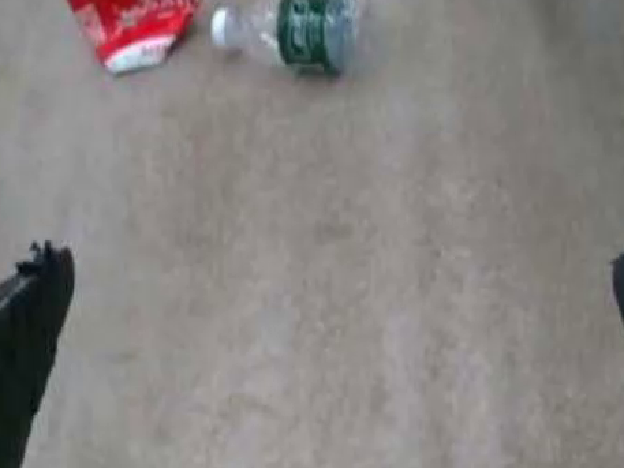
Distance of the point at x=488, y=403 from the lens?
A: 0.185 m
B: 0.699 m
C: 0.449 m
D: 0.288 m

C: 0.449 m

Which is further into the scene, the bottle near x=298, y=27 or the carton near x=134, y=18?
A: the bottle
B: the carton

B: the carton

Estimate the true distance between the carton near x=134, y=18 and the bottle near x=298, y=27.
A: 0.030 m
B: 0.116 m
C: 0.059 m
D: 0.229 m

D: 0.229 m

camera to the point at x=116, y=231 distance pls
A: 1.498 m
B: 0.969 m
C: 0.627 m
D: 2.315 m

C: 0.627 m

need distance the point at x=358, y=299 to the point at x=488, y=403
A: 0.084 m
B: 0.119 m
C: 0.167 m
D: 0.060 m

B: 0.119 m

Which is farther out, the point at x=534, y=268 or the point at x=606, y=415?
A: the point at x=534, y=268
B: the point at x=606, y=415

A: the point at x=534, y=268

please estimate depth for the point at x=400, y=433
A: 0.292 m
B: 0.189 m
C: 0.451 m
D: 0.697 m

C: 0.451 m

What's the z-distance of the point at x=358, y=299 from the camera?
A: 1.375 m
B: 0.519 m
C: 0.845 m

B: 0.519 m

